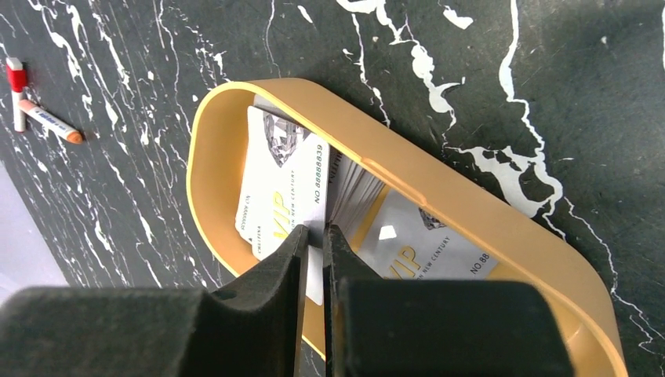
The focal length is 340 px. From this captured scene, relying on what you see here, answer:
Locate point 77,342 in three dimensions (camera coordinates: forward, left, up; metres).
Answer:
(0.030, 0.023, -0.013)

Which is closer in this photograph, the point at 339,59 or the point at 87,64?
the point at 339,59

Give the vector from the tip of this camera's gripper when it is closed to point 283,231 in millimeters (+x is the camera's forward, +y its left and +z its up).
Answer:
(14, 16, -1)

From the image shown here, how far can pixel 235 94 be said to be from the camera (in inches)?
5.64

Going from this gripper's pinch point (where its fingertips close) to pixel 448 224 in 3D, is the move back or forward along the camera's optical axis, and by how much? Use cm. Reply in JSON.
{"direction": "back", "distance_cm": 4.7}

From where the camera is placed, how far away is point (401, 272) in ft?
0.542

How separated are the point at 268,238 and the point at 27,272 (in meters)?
0.638

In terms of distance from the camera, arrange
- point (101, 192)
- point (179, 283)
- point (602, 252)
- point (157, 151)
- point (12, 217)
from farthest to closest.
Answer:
1. point (12, 217)
2. point (101, 192)
3. point (179, 283)
4. point (157, 151)
5. point (602, 252)

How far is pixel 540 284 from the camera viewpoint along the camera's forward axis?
0.094m

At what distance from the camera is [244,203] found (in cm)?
18.0

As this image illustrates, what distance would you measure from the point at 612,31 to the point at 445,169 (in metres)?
0.063

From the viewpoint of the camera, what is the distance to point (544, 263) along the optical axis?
10.2 centimetres

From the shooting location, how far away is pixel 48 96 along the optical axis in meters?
0.354

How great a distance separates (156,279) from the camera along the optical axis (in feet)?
1.164

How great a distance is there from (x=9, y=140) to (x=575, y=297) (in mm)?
667

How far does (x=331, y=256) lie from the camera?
101 millimetres

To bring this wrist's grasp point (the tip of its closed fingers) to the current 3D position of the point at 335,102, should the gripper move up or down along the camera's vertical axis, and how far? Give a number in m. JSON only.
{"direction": "up", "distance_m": 0.055}

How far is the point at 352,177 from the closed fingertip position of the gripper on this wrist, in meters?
0.029

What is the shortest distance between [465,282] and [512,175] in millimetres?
111

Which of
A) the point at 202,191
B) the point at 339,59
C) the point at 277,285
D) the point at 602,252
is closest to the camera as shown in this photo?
the point at 277,285

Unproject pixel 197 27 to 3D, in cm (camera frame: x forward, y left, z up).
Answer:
(19.7, 7.9, 9.6)

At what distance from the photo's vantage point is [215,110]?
0.152 metres

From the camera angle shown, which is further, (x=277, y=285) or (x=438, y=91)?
(x=438, y=91)

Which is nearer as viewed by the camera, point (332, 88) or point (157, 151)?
point (332, 88)

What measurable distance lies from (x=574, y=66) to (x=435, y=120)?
0.158ft

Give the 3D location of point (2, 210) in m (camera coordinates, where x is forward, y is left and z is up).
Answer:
(0.561, 0.551, -0.030)
